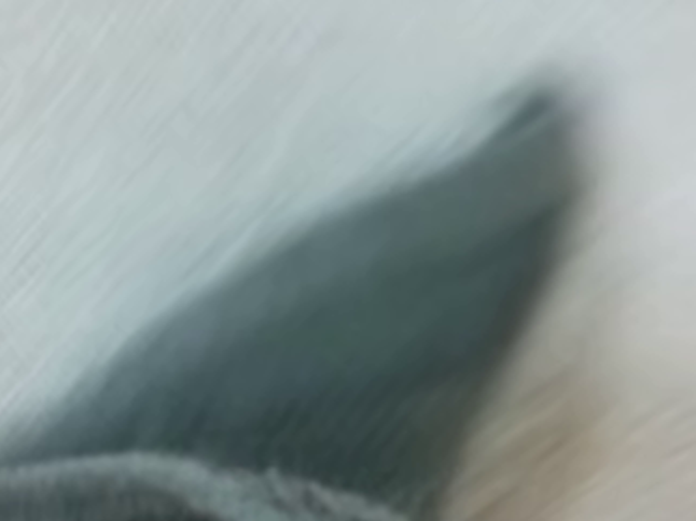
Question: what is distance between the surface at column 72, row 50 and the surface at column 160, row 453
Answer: ~0.110 m

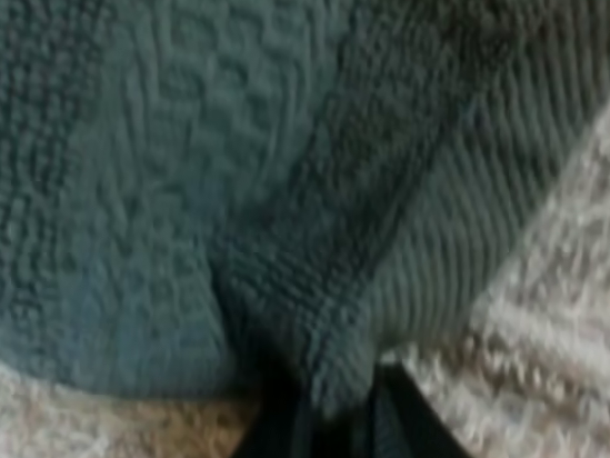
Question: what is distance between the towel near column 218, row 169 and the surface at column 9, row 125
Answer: ~0.042 m

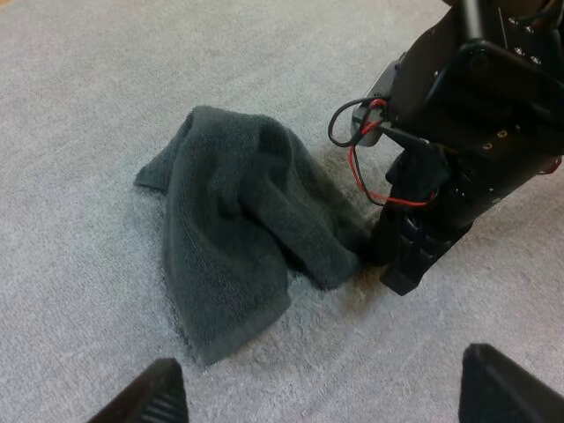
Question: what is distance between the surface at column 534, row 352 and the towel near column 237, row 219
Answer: ~0.250 m

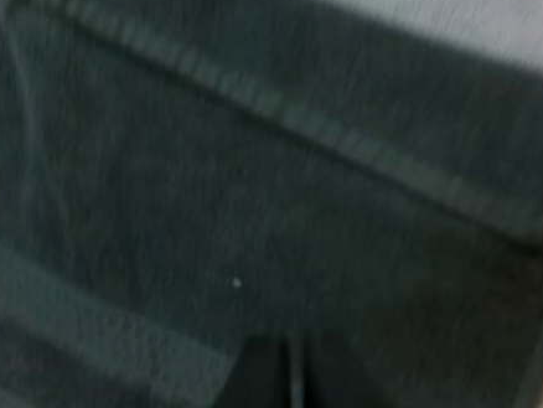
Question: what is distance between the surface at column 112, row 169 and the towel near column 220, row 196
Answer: ~0.051 m

